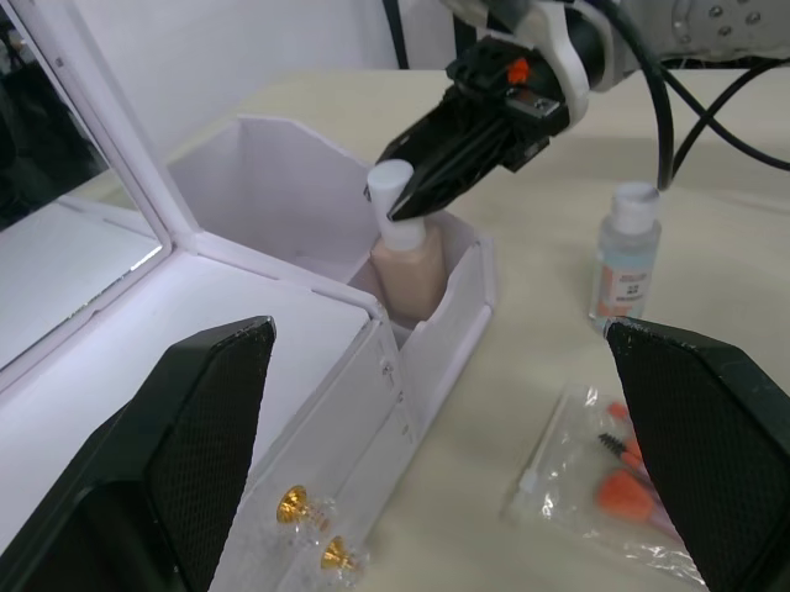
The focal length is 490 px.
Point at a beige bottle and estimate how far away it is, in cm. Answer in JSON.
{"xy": [398, 254], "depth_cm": 28.2}
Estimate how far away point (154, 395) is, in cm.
6.5
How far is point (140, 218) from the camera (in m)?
0.25
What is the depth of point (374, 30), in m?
1.15
